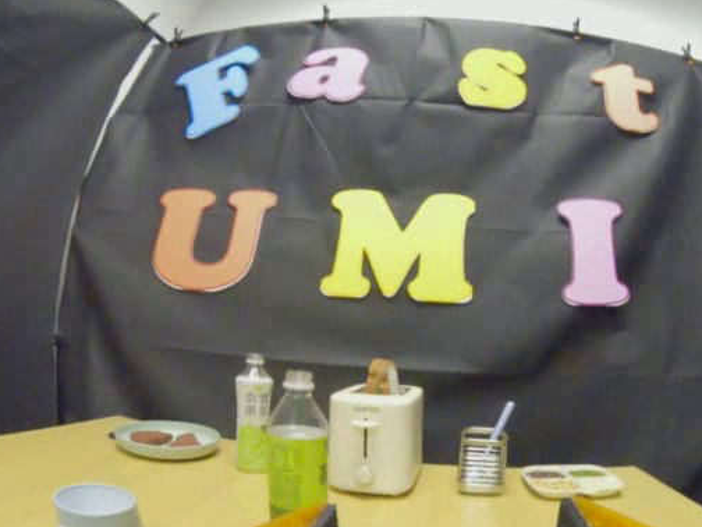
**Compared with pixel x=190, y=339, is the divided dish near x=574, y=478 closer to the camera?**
yes

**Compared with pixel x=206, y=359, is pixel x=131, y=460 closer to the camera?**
yes

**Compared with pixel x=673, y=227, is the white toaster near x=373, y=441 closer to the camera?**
yes

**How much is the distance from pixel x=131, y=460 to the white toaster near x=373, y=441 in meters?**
0.438 m

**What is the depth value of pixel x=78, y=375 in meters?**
1.037 m

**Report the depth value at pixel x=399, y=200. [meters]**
1.041 m

